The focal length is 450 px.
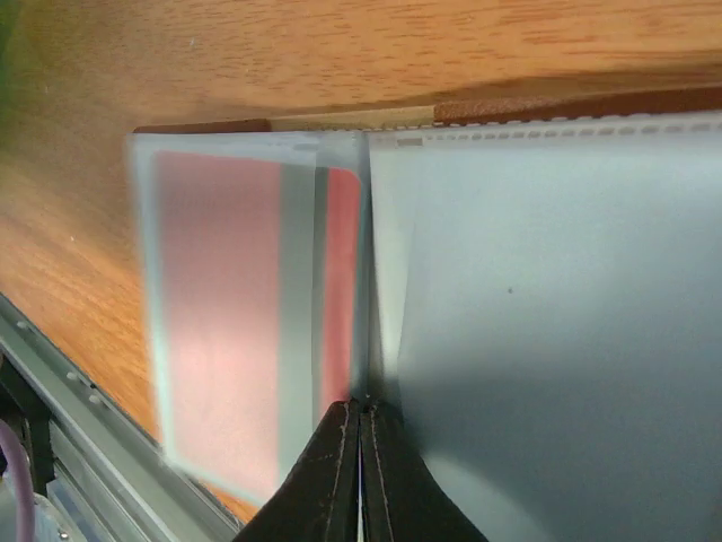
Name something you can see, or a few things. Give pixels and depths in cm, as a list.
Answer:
- plain grey pocket panel (542, 317): 6.4 cm

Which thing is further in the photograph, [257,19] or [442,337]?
[257,19]

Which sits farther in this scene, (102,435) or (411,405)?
(102,435)

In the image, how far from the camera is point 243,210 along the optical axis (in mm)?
95

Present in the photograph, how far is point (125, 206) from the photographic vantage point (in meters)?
0.153

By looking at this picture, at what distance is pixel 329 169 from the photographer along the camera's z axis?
8.1cm

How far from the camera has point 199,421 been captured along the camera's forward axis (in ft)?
0.386

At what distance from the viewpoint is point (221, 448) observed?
0.115 meters

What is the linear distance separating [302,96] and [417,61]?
2.8 cm

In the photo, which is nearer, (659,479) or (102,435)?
(659,479)

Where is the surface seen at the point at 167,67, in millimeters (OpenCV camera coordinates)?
(-54, -57, 124)

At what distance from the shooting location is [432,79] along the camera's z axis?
76 mm

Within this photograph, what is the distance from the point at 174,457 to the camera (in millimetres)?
128

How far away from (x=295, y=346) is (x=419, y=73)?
0.191 feet

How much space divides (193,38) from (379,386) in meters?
0.099

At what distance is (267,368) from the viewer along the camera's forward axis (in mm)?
100

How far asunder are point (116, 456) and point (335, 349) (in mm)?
181

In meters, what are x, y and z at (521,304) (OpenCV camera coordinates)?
(0.024, 0.005, 0.065)
